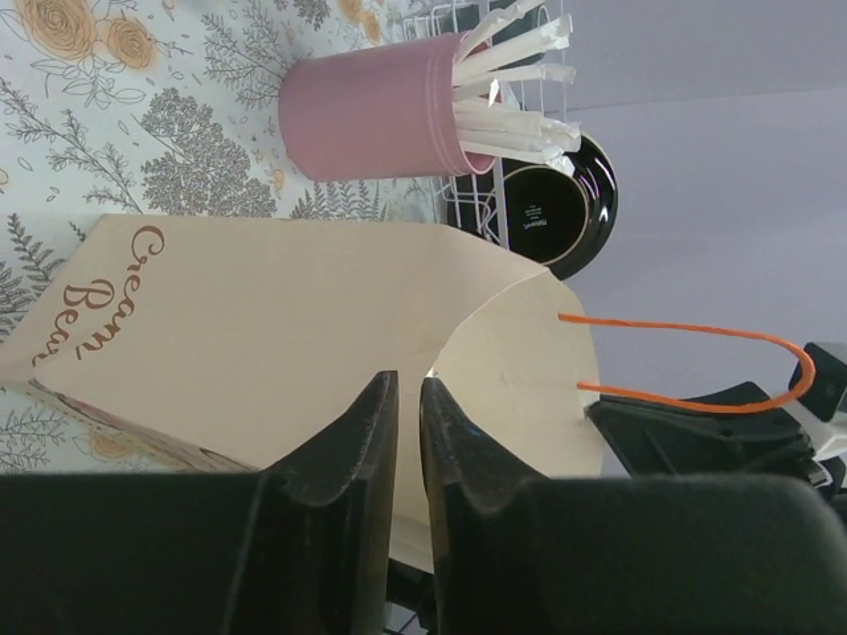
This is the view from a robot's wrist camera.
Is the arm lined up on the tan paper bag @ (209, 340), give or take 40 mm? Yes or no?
No.
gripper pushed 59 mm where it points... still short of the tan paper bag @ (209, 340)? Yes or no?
No.
